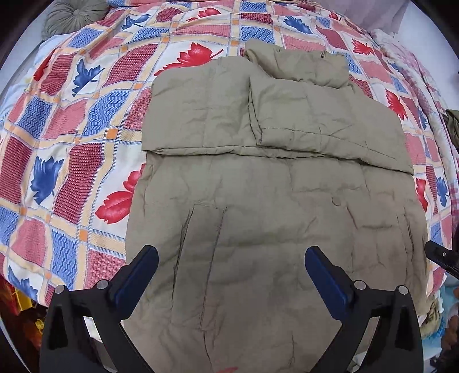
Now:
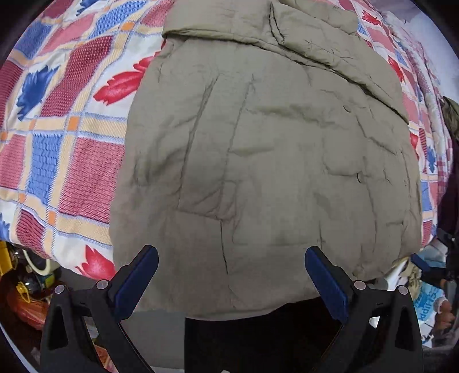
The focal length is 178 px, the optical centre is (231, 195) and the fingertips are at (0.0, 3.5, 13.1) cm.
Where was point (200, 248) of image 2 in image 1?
[190, 352]
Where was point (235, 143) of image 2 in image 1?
[211, 278]
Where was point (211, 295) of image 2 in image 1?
out of view
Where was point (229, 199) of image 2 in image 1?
[209, 317]
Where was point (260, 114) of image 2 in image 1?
[233, 246]
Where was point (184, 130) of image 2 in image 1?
[169, 267]
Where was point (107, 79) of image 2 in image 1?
[103, 198]
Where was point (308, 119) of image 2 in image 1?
[283, 240]
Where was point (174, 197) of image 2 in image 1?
[168, 314]
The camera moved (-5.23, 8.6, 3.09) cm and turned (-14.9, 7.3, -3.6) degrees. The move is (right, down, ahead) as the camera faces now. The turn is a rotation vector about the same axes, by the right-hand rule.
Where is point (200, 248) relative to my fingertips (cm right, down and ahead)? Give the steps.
In image 1: (190, 352)
Lens distortion: too large to triangulate
Estimated depth: about 14.6 cm
Right of the camera: about -2.6 cm
Down from the camera: about 4.5 cm
From the fingertips = (right, down, depth) - fingertips = (-2.6, 4.5, 14.6) - (0.0, 3.5, 13.1) = (-2.6, 1.0, 1.5) cm
Between the fingers? maybe
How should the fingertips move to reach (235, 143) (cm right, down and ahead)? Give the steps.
In image 1: (211, 278)
Lens distortion: too large to triangulate
Estimated depth: about 15.8 cm
Right of the camera: about 0.4 cm
Down from the camera: about -4.8 cm
From the fingertips = (right, down, depth) - fingertips = (0.4, -4.8, 15.8) - (0.0, 3.5, 13.1) = (0.4, -8.3, 2.7) cm
Between the fingers? no
